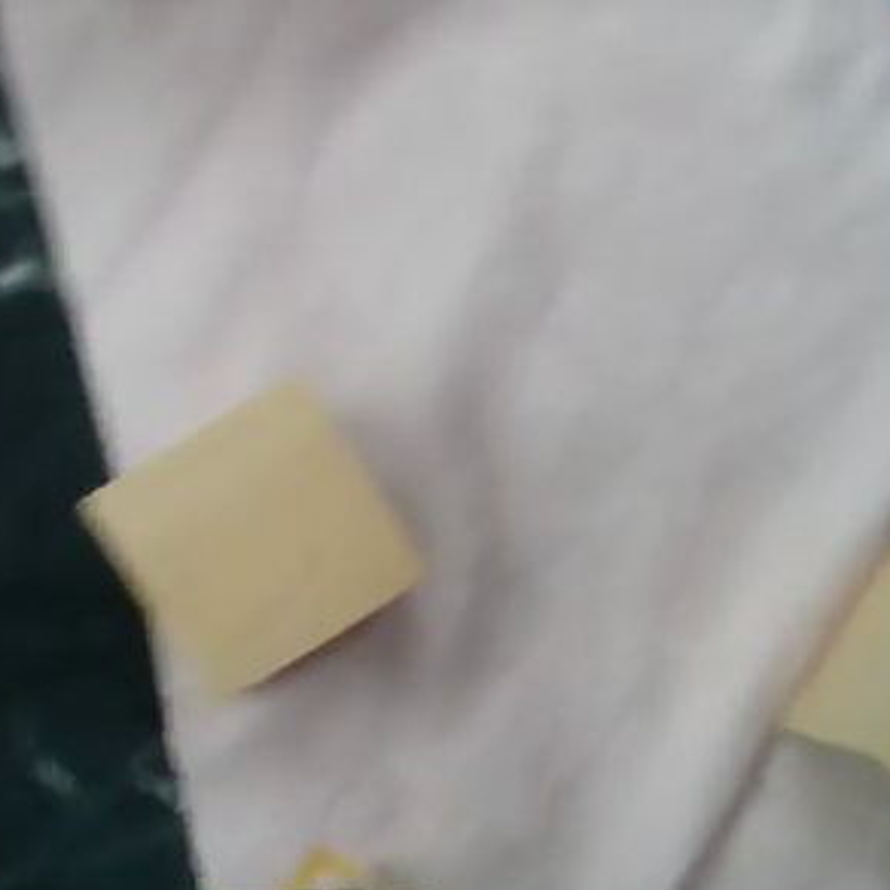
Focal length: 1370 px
**Test: the wooden block near (245, 528) width greater than 30 mm? (Y/N)**
Y

**Camera distance of the wooden block near (245, 528)?**
322 mm

